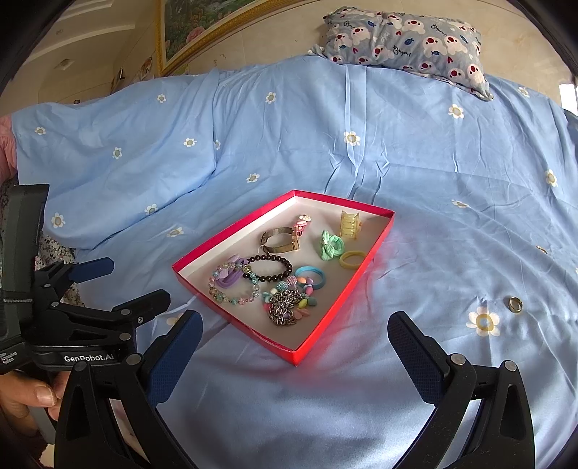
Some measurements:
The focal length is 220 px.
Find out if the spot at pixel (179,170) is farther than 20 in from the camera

yes

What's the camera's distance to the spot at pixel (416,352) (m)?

~0.074 m

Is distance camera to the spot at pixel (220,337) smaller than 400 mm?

yes

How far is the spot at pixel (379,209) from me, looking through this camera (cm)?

~35.6 cm

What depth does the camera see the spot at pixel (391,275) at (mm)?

~255 mm

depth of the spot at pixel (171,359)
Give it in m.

~0.070 m

